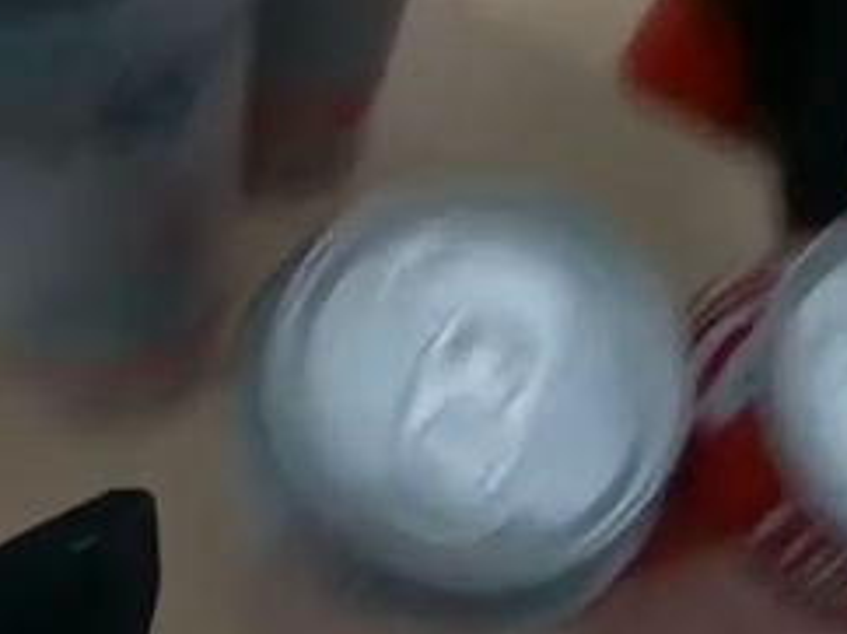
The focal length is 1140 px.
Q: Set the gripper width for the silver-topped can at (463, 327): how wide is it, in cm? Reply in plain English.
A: Approximately 5.8 centimeters.
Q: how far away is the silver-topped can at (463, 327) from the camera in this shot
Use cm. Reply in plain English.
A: The depth is 14.9 centimeters.
